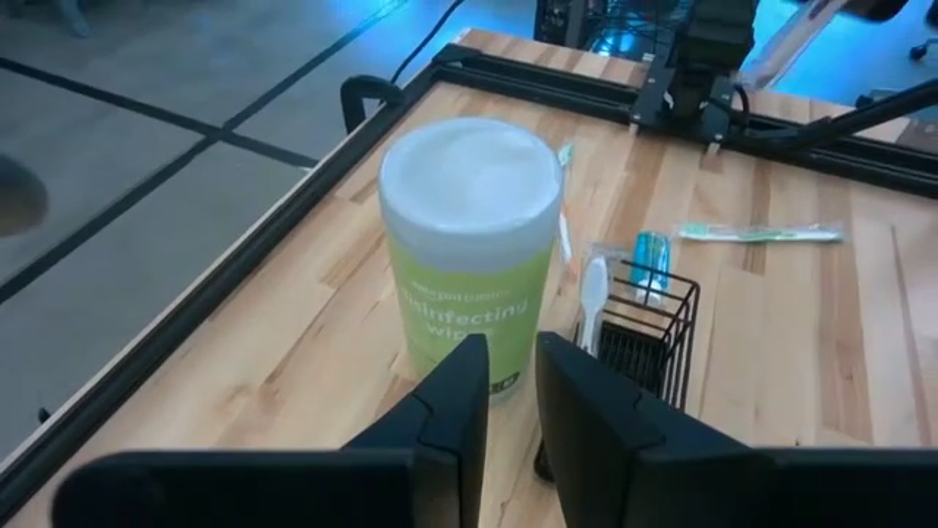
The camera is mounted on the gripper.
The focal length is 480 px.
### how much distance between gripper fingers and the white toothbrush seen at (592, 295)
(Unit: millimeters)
It's 165 mm.

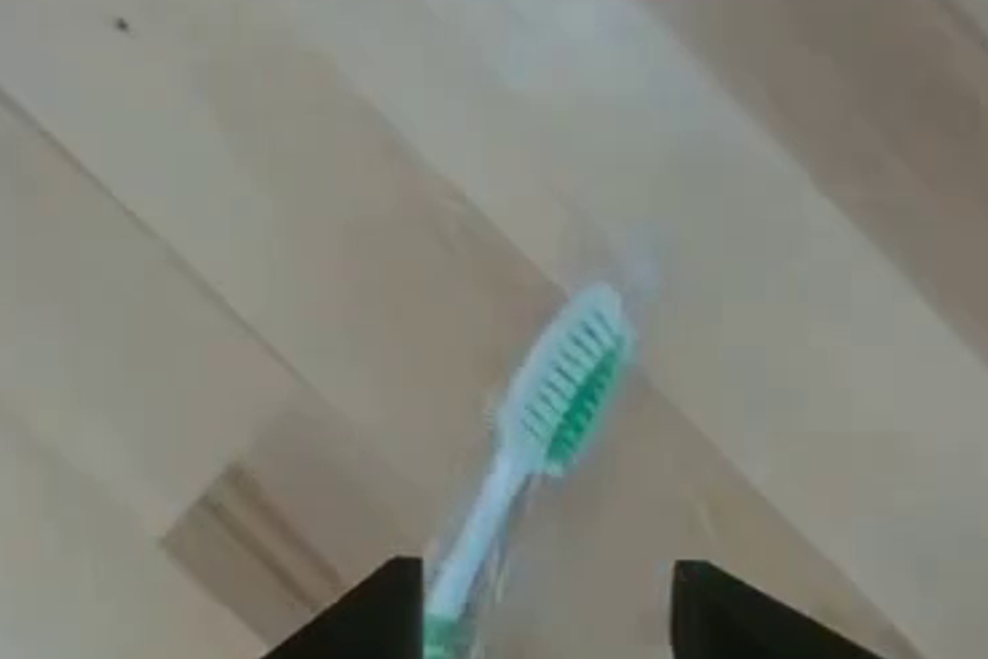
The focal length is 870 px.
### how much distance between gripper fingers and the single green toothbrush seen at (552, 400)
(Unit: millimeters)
It's 52 mm.

